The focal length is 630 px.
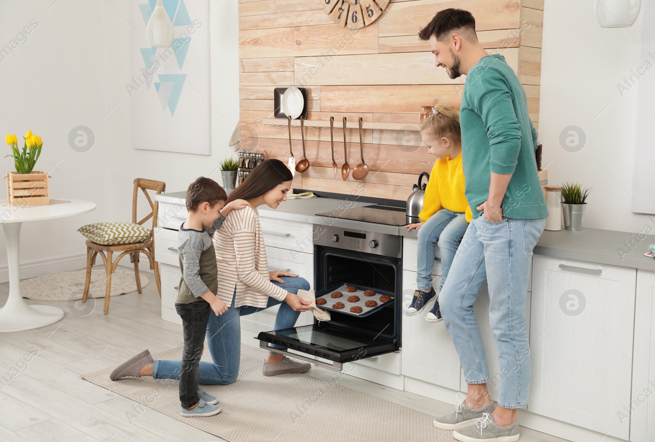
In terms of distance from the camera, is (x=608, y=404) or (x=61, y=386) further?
(x=61, y=386)

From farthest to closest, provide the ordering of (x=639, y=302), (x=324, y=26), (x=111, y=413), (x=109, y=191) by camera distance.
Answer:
1. (x=109, y=191)
2. (x=324, y=26)
3. (x=111, y=413)
4. (x=639, y=302)

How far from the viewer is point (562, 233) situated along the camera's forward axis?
2.54 m

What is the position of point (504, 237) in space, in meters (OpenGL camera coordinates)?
(0.62, -0.06, -2.21)

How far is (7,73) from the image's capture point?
15.1ft

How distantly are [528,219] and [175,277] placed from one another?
2.24 m

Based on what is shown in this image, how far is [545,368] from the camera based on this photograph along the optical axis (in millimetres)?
2375

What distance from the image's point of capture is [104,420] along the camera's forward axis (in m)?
2.51

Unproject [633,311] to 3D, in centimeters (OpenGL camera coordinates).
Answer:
(104, -31, -213)

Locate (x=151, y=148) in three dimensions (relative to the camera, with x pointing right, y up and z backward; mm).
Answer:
(-1352, 557, -4805)

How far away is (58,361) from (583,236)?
2.54 m

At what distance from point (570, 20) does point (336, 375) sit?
1.92 m

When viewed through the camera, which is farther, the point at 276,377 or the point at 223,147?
the point at 223,147

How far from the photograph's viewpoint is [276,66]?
3721 mm

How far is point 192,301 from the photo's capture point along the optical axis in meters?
2.43

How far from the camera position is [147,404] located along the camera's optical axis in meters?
2.66

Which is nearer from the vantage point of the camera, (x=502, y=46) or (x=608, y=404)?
(x=608, y=404)

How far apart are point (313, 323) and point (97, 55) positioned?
328 centimetres

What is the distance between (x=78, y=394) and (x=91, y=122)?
9.71 ft

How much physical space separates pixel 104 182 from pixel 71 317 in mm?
1692

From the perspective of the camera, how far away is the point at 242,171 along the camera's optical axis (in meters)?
3.79

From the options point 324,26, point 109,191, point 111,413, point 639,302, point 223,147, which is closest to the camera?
point 639,302

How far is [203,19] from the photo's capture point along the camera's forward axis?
4.21 m
